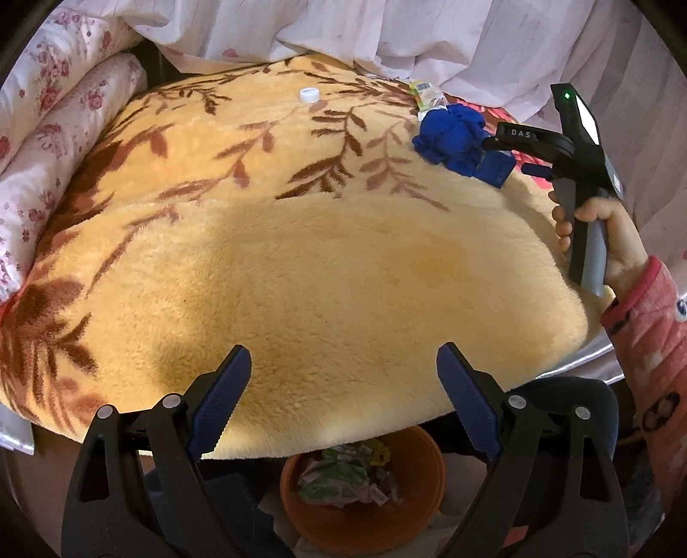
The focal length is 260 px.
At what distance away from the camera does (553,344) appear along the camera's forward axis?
16.8cm

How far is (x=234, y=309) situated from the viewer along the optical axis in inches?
5.35

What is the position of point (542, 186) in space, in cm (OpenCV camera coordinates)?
(36.0, -16.8, 36.1)

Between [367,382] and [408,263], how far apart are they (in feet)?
0.274

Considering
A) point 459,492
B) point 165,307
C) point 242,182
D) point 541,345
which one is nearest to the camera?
point 165,307

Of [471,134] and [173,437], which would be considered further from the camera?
[471,134]

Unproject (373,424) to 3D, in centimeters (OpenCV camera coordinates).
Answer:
(1.6, 8.5, 13.8)

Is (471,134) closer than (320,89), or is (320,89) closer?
(471,134)

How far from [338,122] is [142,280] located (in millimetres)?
295

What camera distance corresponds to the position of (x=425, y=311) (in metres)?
0.157

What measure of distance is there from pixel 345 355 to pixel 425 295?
0.065 meters

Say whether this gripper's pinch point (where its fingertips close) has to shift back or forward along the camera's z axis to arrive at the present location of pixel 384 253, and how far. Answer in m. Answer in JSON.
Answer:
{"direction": "forward", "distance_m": 0.047}

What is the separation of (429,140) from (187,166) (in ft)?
0.921

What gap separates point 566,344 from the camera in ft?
0.567

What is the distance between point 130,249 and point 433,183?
0.303 meters

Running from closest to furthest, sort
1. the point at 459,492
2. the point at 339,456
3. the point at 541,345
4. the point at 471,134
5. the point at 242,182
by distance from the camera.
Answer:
the point at 541,345
the point at 242,182
the point at 471,134
the point at 339,456
the point at 459,492

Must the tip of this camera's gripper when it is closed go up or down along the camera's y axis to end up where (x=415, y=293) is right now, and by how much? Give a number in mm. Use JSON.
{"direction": "up", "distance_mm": 25}

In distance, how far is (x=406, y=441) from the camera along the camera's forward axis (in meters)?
0.369

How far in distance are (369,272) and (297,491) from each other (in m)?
0.371

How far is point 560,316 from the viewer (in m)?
0.176

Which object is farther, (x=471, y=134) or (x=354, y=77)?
(x=354, y=77)

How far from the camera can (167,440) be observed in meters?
0.050

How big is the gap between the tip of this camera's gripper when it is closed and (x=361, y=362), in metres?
0.015

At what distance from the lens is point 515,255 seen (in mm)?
202

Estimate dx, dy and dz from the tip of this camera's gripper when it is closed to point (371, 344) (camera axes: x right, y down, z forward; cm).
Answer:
(1.5, 0.1, 1.1)

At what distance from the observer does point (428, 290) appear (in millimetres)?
166

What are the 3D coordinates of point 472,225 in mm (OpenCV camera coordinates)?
(114, -48, 216)
